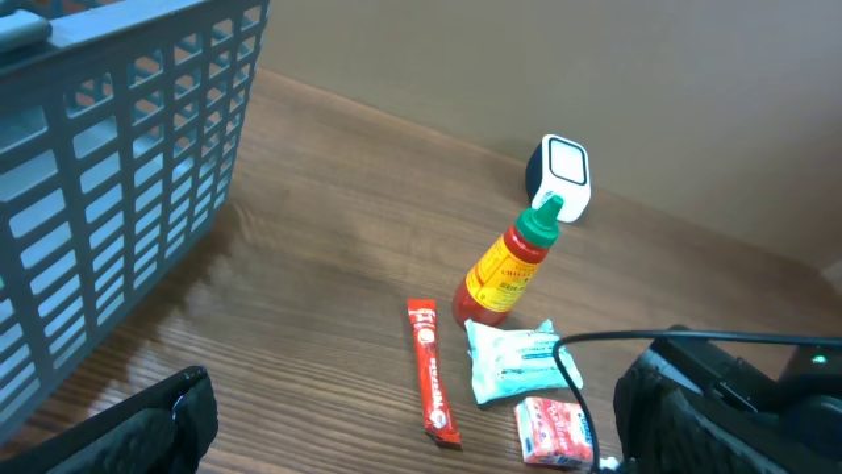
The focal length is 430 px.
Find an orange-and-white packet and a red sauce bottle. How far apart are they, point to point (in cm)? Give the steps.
Orange-and-white packet: pixel (440, 423), depth ~ 38.1 cm
Red sauce bottle: pixel (492, 287), depth ~ 43.8 cm
Difference in the image plane ~ 12.8 cm
Depth difference = 43.8 - 38.1 = 5.7 cm
Straight-line distance = sqrt(difference in the image plane**2 + depth difference**2) = sqrt(12.8**2 + 5.7**2) = 14.0 cm
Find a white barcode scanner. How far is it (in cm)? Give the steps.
Location: (557, 169)
Edge pixels: (529, 162), (589, 192)
Apparent span = sqrt((589 - 529)**2 + (192 - 162)**2) = 67 px
Actual span ~ 11.0 cm
Depth = focal length * actual span / apparent span = 430 * 11.0 / 67 = 70.6 cm
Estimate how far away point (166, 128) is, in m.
0.252
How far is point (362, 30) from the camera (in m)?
0.671
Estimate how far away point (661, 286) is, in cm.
68.2
